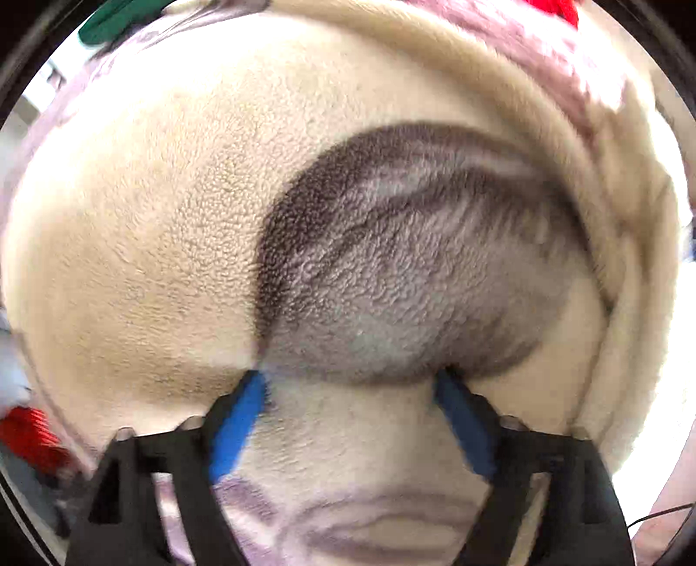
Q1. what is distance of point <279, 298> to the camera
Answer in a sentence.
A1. Point <279, 298> appears at a camera distance of 10.8 cm.

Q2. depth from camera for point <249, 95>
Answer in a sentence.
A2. The photo places point <249, 95> at a depth of 10.7 cm.

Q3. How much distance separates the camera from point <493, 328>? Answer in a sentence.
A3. The estimated depth of point <493, 328> from the camera is 11.3 cm.

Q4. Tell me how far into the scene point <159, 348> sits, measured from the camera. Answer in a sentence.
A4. The camera sees point <159, 348> at a depth of 10.3 cm.

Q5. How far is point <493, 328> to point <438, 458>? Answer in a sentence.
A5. The real-world distance between point <493, 328> and point <438, 458> is approximately 7.1 cm.

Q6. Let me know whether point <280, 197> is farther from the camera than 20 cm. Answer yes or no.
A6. No.

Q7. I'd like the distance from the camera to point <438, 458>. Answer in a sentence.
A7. Along the camera's viewing axis, point <438, 458> is 11.1 cm out.

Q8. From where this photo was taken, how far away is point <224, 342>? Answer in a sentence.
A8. From where the picture was taken, point <224, 342> is about 10.6 cm away.

